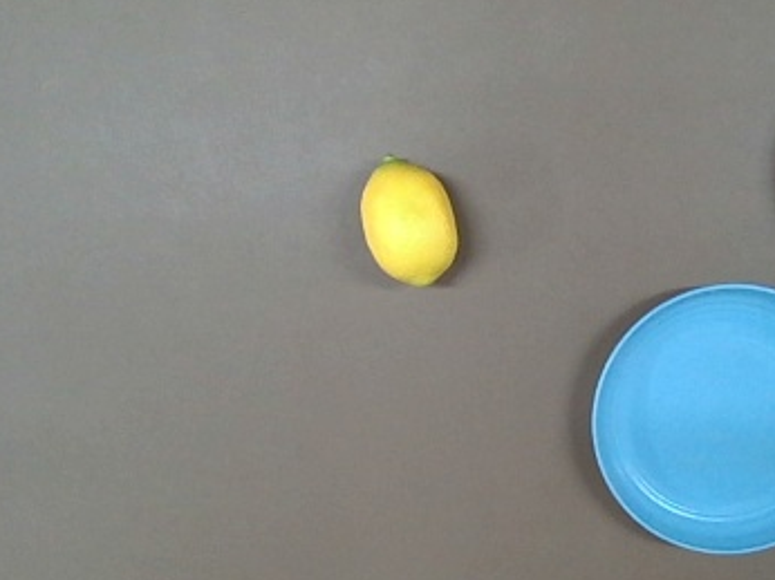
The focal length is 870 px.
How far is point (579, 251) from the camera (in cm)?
63.5
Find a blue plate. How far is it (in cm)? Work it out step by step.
Location: (731, 401)
Edge pixels: (730, 285), (730, 552)
Apparent size = 552 − 285 = 267 px
Actual size ≈ 19.6 cm
Depth = focal length × actual size ÷ apparent size = 870 × 19.6 ÷ 267 = 63.9 cm
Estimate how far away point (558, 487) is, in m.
0.66
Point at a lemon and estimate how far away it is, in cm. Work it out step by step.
Location: (406, 216)
Edge pixels: (398, 158), (419, 286)
Apparent size = √((419 − 398)² + (286 − 158)²) = 130 px
Actual size ≈ 8.9 cm
Depth = focal length × actual size ÷ apparent size = 870 × 8.9 ÷ 130 = 59.6 cm
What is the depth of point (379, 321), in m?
0.65
